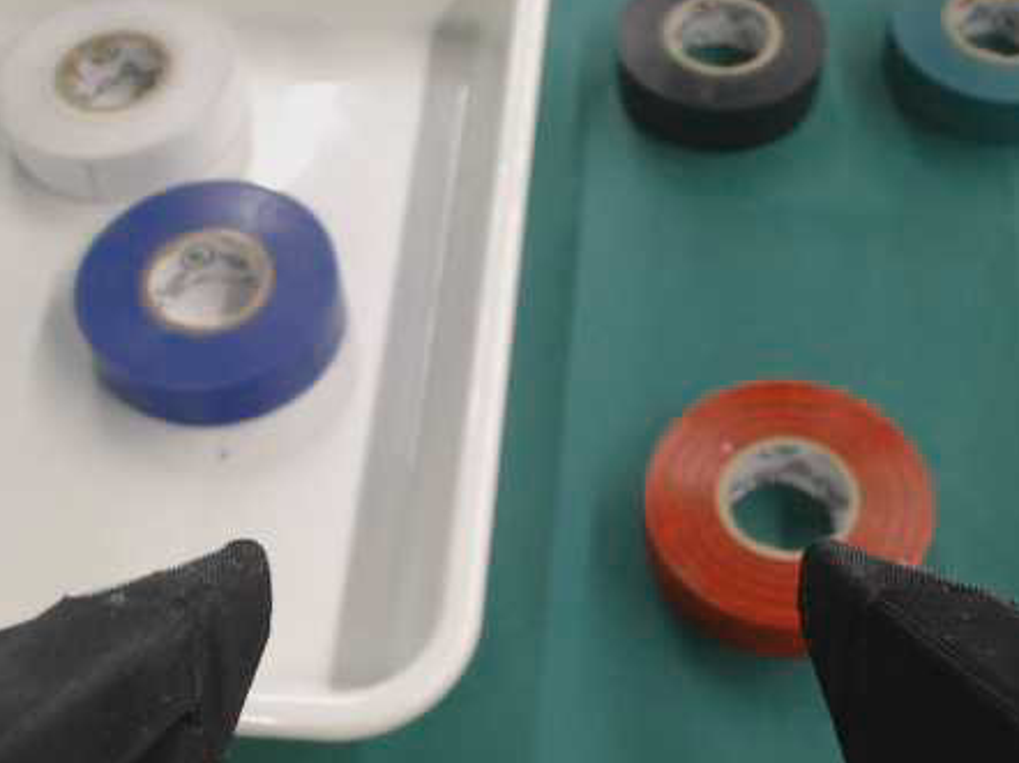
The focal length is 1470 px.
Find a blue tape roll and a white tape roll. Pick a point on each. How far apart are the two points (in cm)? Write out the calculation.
Blue tape roll: pixel (208, 307), depth ≈ 43.1 cm
White tape roll: pixel (123, 95), depth ≈ 46.9 cm
Gap across the image ≈ 8.2 cm
Depth gap = 46.9 − 43.1 = 3.8 cm
Distance = √(gap across the image² + depth gap²) = √(8.2² + 3.8²) = 9.0 cm
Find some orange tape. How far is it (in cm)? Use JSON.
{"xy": [808, 436], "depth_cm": 39.0}
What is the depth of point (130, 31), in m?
0.474
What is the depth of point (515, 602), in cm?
38.8
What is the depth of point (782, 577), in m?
0.369
